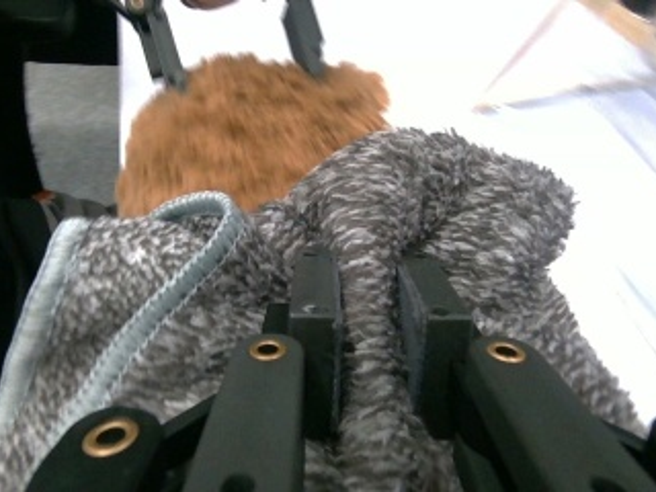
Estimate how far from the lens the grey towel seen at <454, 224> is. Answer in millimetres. 124 mm from the camera.
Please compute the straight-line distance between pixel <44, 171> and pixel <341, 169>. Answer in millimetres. Somewhere around 1366 mm.
